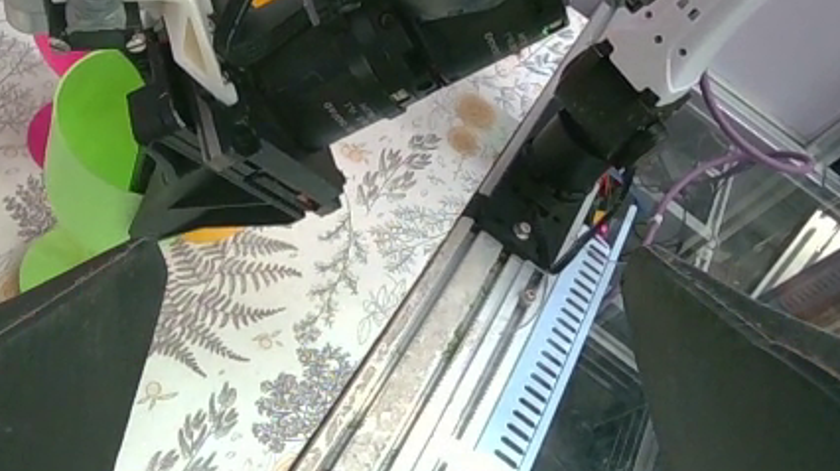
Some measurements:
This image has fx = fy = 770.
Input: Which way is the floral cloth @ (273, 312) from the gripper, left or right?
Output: left
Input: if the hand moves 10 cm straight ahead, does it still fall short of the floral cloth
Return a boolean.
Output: true
